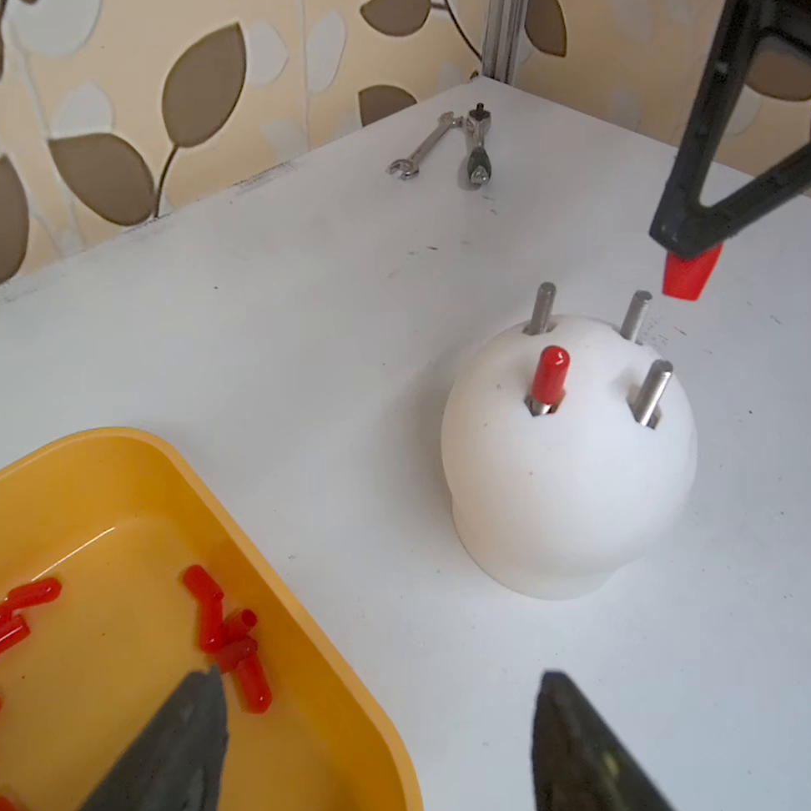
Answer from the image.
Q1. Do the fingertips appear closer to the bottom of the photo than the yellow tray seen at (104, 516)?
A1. Yes.

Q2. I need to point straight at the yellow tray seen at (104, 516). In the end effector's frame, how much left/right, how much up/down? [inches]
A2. Shift 5.9 inches left and 4.4 inches down.

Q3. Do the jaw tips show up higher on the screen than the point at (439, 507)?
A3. No.

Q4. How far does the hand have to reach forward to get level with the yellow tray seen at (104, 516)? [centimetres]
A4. About 18.1 centimetres, forward only.

